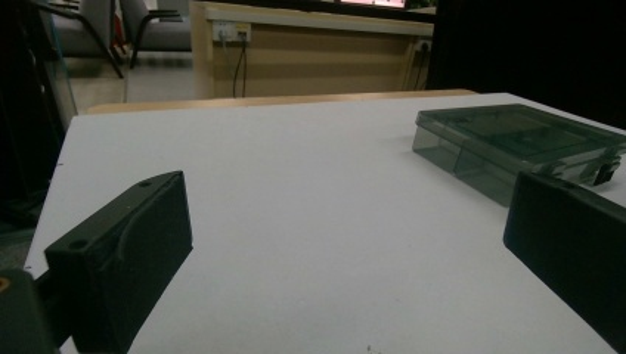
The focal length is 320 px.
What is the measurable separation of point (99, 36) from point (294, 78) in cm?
217.7

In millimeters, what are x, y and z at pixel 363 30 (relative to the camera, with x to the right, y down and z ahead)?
(269, -775, 1686)

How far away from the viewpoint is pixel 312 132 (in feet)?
1.29

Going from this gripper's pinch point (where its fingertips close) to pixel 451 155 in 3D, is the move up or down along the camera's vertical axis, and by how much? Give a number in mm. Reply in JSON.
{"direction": "up", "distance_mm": 29}

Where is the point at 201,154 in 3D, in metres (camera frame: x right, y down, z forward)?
(-0.109, -0.022, 0.314)

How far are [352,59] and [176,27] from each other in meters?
2.41

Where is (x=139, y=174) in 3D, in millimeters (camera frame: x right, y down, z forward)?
(-146, -2, 269)

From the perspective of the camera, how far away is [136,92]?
2588 mm

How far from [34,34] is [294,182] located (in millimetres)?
1269

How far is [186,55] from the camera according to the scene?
12.801 ft

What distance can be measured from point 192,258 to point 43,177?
4.398ft

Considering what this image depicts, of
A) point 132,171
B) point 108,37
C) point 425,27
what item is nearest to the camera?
point 132,171

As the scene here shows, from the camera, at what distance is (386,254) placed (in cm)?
21.7

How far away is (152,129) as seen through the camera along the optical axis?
350mm

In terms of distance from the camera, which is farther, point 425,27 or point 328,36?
point 425,27

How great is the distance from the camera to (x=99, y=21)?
9.351ft

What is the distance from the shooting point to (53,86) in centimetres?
117.1

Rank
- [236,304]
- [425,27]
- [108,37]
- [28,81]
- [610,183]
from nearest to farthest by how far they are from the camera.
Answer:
[236,304] → [610,183] → [28,81] → [425,27] → [108,37]

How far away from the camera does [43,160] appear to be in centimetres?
115.2

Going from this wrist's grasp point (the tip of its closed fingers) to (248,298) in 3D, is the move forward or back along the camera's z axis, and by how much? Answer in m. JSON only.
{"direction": "forward", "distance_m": 0.061}

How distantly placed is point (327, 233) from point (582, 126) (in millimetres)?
359

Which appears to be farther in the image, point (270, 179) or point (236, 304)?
point (270, 179)

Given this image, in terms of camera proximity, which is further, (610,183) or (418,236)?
(610,183)

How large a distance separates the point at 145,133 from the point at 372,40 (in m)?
1.70

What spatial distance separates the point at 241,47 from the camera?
4.985ft

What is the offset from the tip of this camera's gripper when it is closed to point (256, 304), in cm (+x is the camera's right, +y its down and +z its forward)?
(-4.0, 6.1, 5.8)

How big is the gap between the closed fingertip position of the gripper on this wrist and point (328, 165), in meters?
0.21
